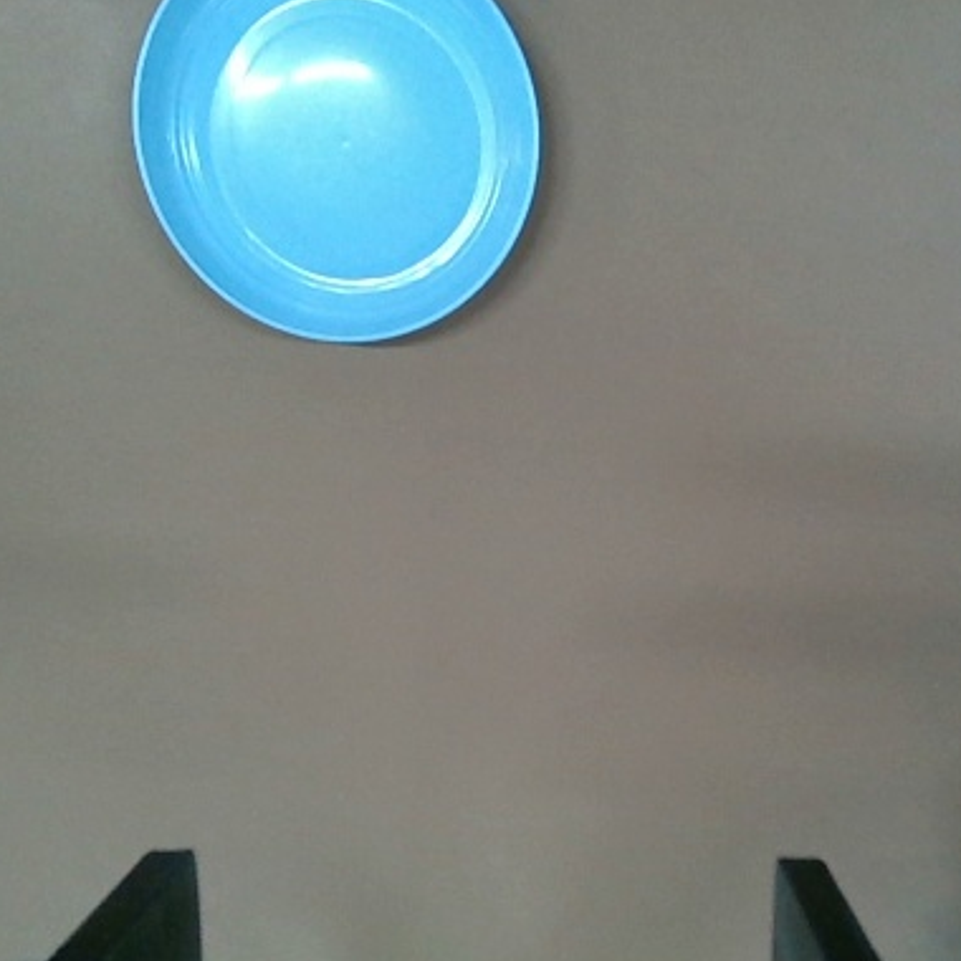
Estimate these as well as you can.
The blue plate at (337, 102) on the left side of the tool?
yes

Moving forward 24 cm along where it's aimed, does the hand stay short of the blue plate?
yes

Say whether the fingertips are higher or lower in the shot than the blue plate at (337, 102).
lower

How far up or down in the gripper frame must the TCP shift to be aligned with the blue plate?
23.3 cm up

